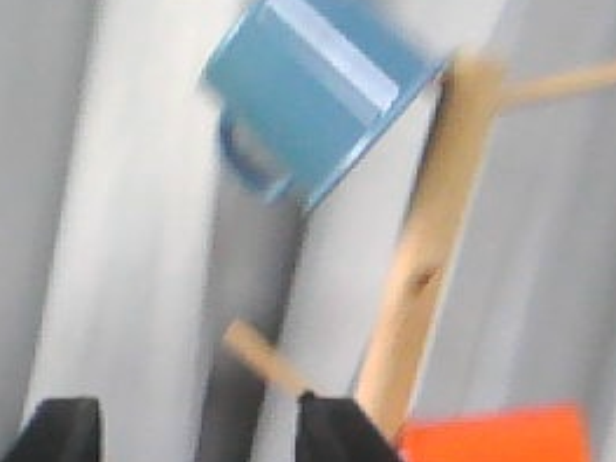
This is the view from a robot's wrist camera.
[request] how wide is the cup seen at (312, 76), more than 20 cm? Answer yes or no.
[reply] No.
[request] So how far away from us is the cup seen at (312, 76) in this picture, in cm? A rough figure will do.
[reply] 42
